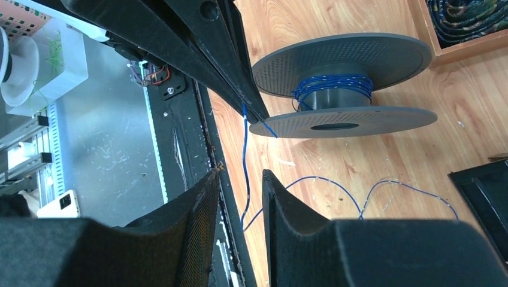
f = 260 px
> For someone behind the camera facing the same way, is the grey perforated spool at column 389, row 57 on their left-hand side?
no
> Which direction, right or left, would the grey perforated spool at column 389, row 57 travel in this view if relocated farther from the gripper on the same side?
right
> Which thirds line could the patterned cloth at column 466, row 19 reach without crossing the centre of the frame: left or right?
right
